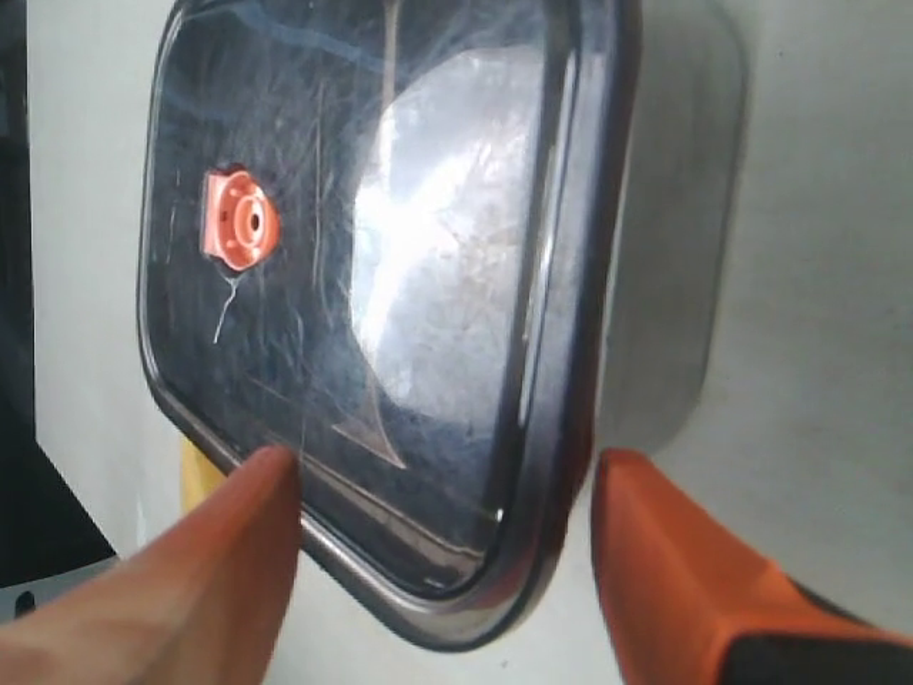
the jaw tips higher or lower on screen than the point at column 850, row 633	higher
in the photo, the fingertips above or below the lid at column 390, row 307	below
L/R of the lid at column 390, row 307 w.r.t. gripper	left
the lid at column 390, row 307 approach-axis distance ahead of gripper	4.4cm
